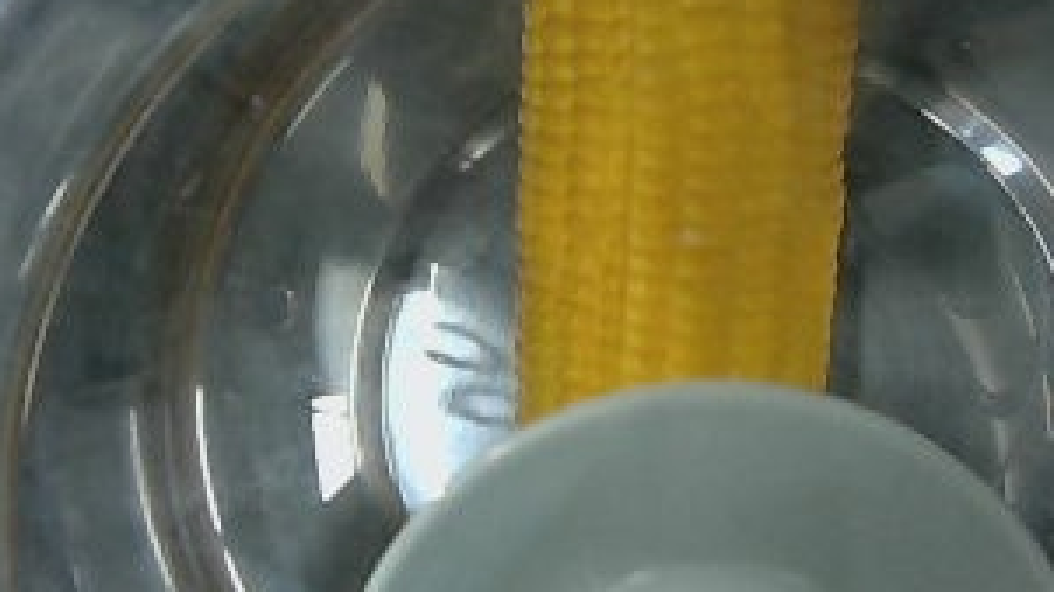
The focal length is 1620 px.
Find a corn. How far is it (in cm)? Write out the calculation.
Location: (691, 19)
Opposite edges: (524, 126), (842, 138)
Size in pixels = √((842 − 524)² + (138 − 126)²) = 318 px
Physical size ≈ 4.8 cm
Distance = focal length × physical size / size in pixels = 1620 × 4.8 / 318 = 24.5 cm
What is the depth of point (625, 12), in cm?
23.0
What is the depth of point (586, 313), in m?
0.241
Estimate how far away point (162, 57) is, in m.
0.212
